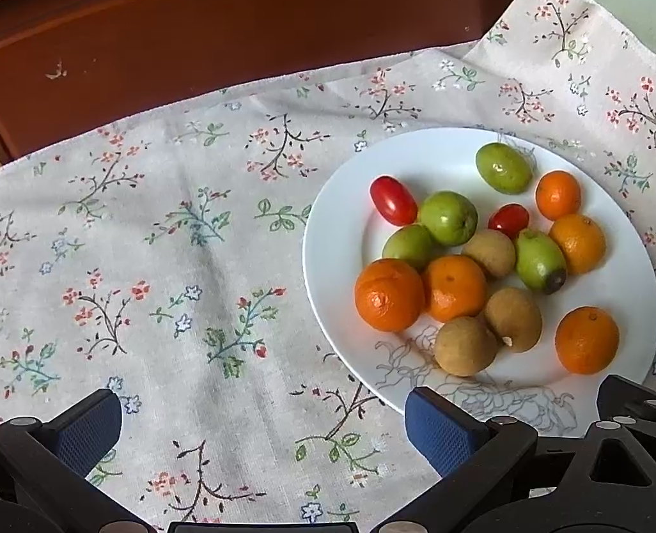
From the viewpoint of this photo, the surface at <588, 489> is 68 mm away.
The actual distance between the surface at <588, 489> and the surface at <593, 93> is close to 343 mm.
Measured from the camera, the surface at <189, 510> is 179 mm away.
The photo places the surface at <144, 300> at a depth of 240 mm.
